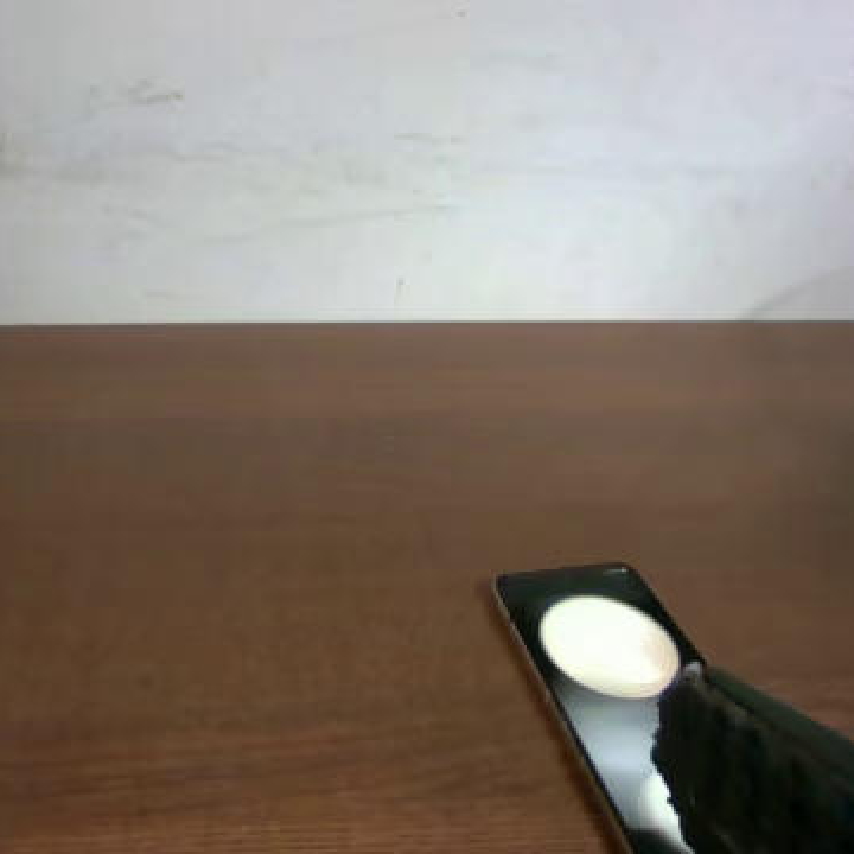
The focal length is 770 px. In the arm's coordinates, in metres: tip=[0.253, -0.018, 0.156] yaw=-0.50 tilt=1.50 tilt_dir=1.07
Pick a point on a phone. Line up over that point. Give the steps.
Phone: at (606, 644)
Where the gripper would land: below the picture
Offset right in the picture ≈ 0.123 m
Offset up in the picture ≈ 0.172 m
Picture right, in the arm's axes = (cos(yaw), sin(yaw)) = (cos(-0.50), sin(-0.50)) = (0.878, -0.479)
Picture up, in the arm's axes = (-sin(yaw), cos(yaw)) = (0.479, 0.878)
Move = offset right × picture right + offset up × picture up = 0.123 × (0.878, -0.479) + 0.172 × (0.479, 0.878) = (0.190, 0.092) m
Goal = tip + move = (0.253, -0.018) + (0.190, 0.092) = (0.443, 0.074) m
Distance to move = √(0.190² + 0.092²) = 0.211 m
Lined up before moving (within 0.02 m)? 0.211 ≥ 0.02, so no
